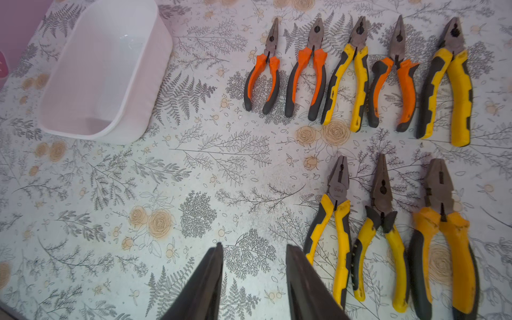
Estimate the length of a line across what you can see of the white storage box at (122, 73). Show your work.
Physical size ≈ 17.1 cm
Edge pixels: (61, 53), (159, 86)
Apparent size = √((159 - 61)² + (86 - 53)²) = 103 px
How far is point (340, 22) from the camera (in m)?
0.304
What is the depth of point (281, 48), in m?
0.312
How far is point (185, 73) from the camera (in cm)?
33.5
